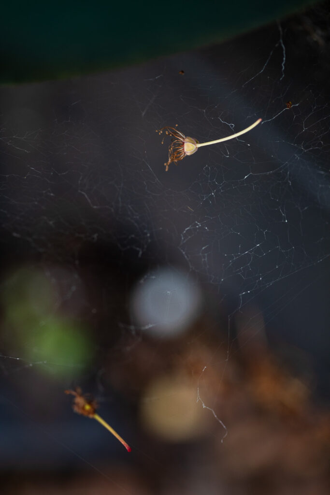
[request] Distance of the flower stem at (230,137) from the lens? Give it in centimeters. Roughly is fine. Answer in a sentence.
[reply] The flower stem at (230,137) sits about 10 centimeters away.
